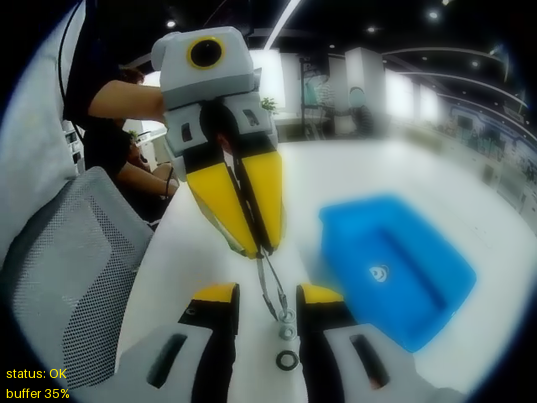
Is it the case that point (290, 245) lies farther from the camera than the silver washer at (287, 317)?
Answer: Yes.
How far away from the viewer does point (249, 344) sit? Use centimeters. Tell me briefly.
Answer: Maybe 11.4 cm.
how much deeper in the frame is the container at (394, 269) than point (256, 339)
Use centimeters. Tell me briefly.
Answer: The container at (394, 269) sits 3.8 cm further back.
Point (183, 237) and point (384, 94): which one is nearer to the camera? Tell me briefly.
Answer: Point (183, 237), by the look of it.
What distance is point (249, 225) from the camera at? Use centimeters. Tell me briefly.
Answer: 7.4 cm.
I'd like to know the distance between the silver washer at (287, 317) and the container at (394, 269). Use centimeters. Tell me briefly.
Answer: Straight line: 13.3 cm.
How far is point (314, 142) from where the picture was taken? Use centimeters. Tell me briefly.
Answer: About 70.4 cm.
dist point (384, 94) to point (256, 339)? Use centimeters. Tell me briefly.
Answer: It's about 486.6 cm.
